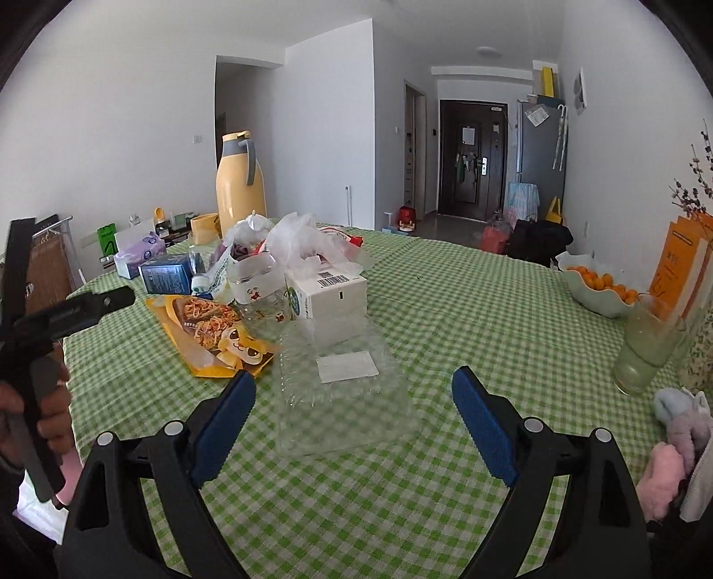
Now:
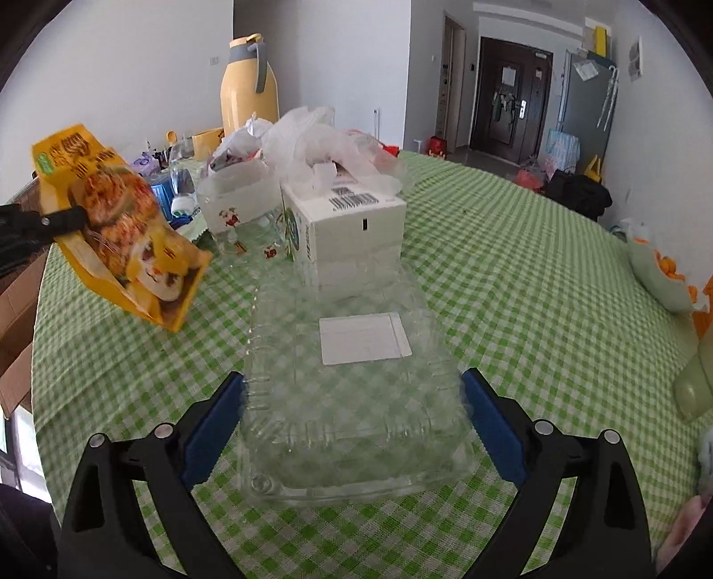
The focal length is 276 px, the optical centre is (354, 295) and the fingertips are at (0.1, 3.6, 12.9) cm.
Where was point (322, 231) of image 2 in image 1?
[316, 301]
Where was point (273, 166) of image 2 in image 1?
[277, 258]
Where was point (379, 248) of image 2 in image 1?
[352, 310]
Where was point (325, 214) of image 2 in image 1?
[316, 290]
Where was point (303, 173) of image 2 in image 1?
[299, 263]
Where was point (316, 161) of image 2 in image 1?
[307, 255]
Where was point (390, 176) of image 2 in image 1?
[354, 262]
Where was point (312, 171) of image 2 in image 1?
[305, 262]
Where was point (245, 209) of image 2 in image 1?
[264, 288]
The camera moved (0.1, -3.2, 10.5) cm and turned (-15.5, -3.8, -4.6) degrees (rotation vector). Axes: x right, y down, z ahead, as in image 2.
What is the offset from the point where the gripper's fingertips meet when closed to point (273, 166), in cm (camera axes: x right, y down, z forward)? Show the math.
Same point in image 1: (277, 258)
Lens distortion: too large to triangulate
Depth ~ 20.0 cm
Right of the camera ~ -6.6 cm
Down from the camera ~ -10.5 cm
From the fingertips = (right, down, depth) - fingertips = (-6.6, -10.5, 20.0) - (0.1, 3.6, 12.9) = (-6.7, -14.1, 7.1) cm
Would closing now pinch that exact spot? no
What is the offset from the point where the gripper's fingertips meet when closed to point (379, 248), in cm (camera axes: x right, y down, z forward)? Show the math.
Same point in image 1: (352, 310)
Lens distortion: too large to triangulate
Depth ~ 19.3 cm
Right of the camera = (x - centre x) * depth / focal length = (379 - 354) * 19.3 / 276 = 1.7 cm
Down from the camera = (y - centre y) * depth / focal length = (248 - 295) * 19.3 / 276 = -3.3 cm
From the fingertips = (right, down, depth) - fingertips = (1.7, -3.3, 19.3) - (0.1, 3.6, 12.9) = (1.6, -6.9, 6.4) cm
Would closing now pinch that exact spot? no
